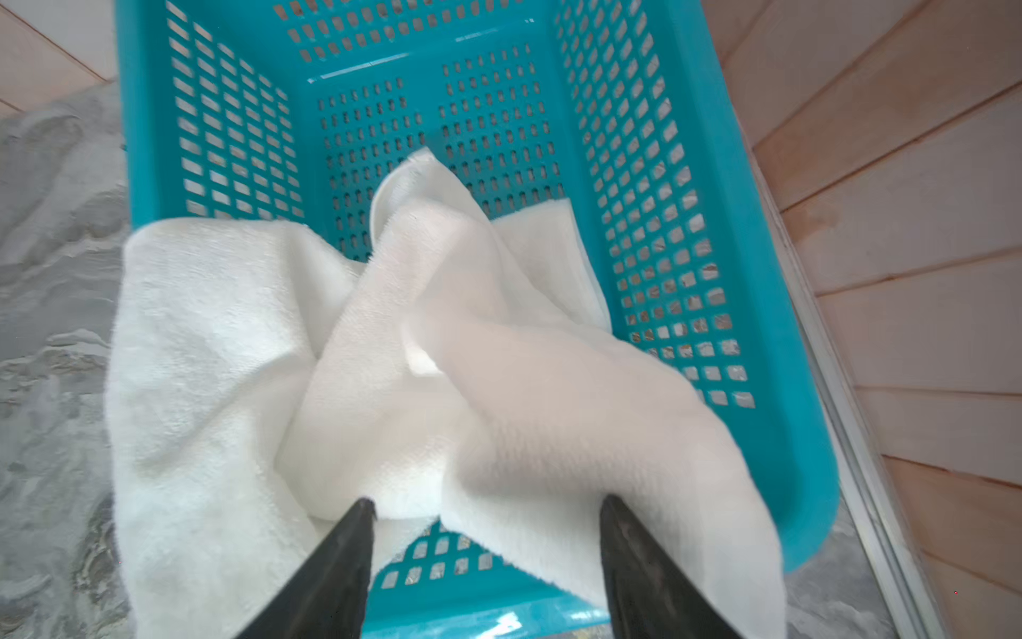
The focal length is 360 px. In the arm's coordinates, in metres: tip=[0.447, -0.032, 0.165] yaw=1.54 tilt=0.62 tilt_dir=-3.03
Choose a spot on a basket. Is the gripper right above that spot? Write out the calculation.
Basket: at (282, 100)
Spot straight below the gripper: (506, 428)
Offset right in the image ≈ -0.156 m
Offset up in the image ≈ 0.211 m
Image right, in the arm's axes = (cos(yaw), sin(yaw)) = (cos(1.54), sin(1.54)) = (0.031, 1.000)
Image up, in the arm's axes = (-sin(yaw), cos(yaw)) = (-1.000, 0.031)
Move = offset right × image right + offset up × image up = -0.156 × (0.031, 1.000) + 0.211 × (-1.000, 0.031) = (-0.216, -0.149) m
New position = tip + move = (0.447, -0.032) + (-0.216, -0.149) = (0.231, -0.181) m
Length of the move = √((-0.216)² + (-0.149)²) = 0.262 m
Lined up (within 0.02 m)? 0.262 ≥ 0.02, so no
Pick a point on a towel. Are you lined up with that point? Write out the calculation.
Towel: at (360, 395)
Spot straight below the gripper: (506, 428)
Offset right in the image ≈ -0.055 m
Offset up in the image ≈ 0.026 m
Image right, in the arm's axes = (cos(yaw), sin(yaw)) = (cos(1.54), sin(1.54)) = (0.031, 1.000)
Image up, in the arm's axes = (-sin(yaw), cos(yaw)) = (-1.000, 0.031)
Move = offset right × image right + offset up × image up = -0.055 × (0.031, 1.000) + 0.026 × (-1.000, 0.031) = (-0.028, -0.054) m
New position = tip + move = (0.447, -0.032) + (-0.028, -0.054) = (0.419, -0.086) m
Length of the move = √((-0.028)² + (-0.054)²) = 0.061 m
Lined up (within 0.02 m)? 0.061 ≥ 0.02, so no
